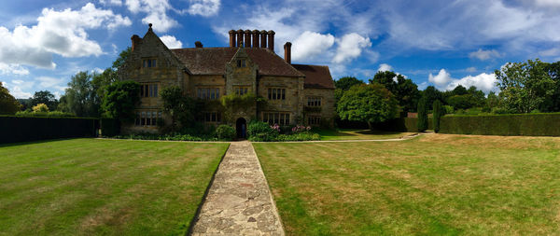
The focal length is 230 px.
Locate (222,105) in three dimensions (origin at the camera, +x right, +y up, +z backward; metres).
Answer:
(-6.61, 1.40, -26.50)

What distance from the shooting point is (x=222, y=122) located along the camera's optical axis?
27.2m

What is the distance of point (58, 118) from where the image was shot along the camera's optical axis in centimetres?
2183

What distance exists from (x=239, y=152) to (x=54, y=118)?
1968 centimetres

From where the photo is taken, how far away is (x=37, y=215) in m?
4.75

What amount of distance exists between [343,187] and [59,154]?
14148 mm

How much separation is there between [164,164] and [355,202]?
8.26 metres

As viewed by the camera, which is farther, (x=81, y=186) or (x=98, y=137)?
(x=98, y=137)

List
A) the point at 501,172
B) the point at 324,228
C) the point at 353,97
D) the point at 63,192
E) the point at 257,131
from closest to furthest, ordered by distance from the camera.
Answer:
the point at 324,228 → the point at 63,192 → the point at 501,172 → the point at 257,131 → the point at 353,97

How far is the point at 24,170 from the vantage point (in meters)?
8.29

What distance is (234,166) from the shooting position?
420 inches

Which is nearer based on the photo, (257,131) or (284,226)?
(284,226)

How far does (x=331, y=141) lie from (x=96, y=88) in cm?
4836

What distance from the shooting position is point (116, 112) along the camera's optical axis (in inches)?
961

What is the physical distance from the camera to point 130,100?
990 inches

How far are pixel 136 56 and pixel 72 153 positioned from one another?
55.9 feet

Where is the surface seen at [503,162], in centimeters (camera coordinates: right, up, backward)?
(929, -186, -957)

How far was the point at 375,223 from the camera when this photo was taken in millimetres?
4758

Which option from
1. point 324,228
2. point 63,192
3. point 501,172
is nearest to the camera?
point 324,228

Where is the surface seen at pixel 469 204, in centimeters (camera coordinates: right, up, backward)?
(451, -206, -546)

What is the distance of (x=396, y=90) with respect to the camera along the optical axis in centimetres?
5078

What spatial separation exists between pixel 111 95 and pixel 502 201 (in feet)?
99.2

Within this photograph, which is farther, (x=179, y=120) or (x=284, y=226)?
(x=179, y=120)
